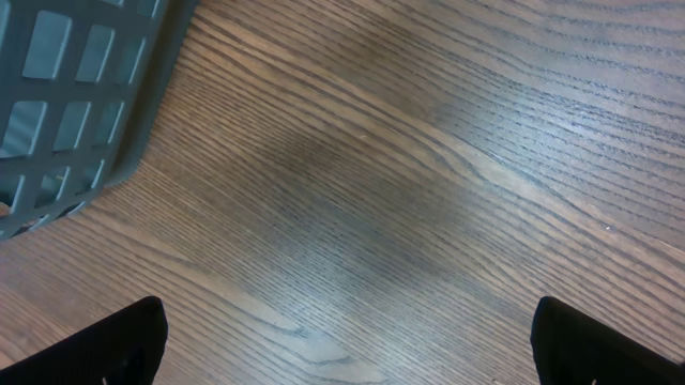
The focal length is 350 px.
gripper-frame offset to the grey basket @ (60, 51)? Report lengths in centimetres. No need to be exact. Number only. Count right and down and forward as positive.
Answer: -11, -6, 8
